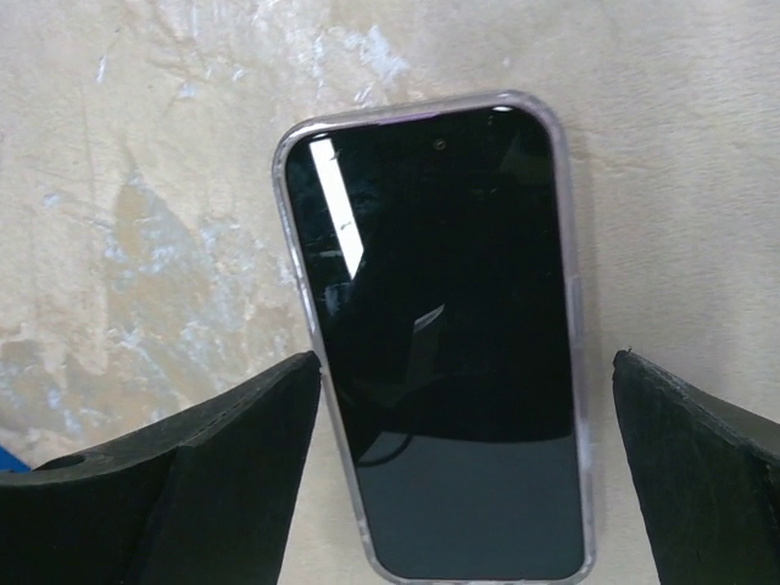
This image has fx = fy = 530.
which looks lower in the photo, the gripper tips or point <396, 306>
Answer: the gripper tips
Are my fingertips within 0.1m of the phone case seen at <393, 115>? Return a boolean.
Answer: true
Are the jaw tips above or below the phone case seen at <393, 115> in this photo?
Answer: below
